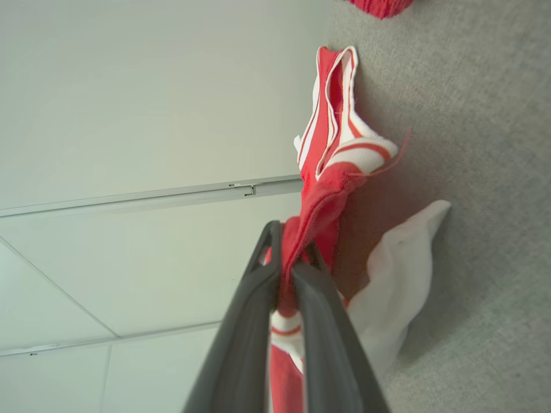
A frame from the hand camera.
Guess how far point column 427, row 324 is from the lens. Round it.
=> 6 inches
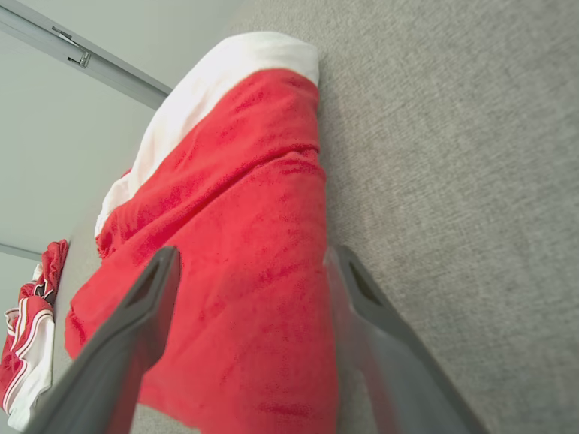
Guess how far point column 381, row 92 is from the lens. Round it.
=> 6 inches
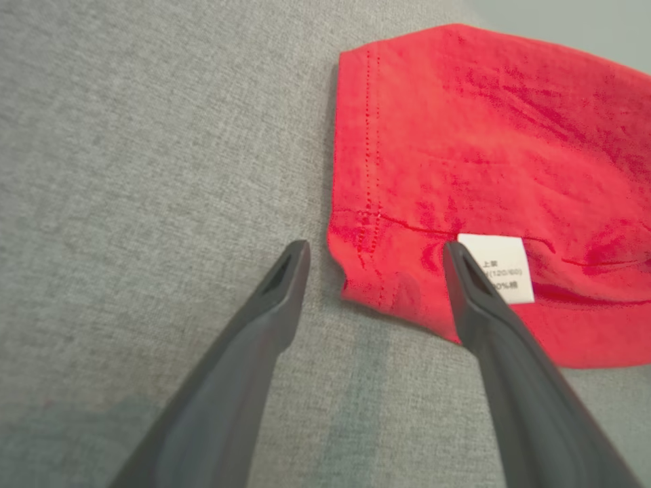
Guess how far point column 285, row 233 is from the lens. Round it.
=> 4 inches
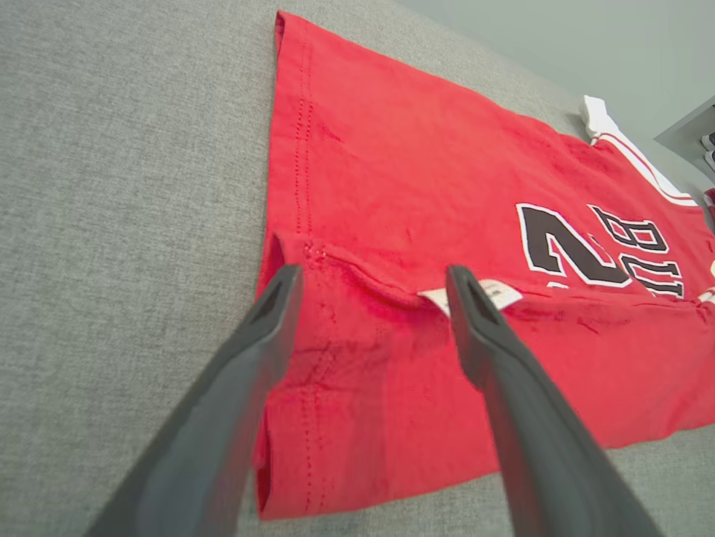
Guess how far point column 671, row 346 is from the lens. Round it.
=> 8 inches
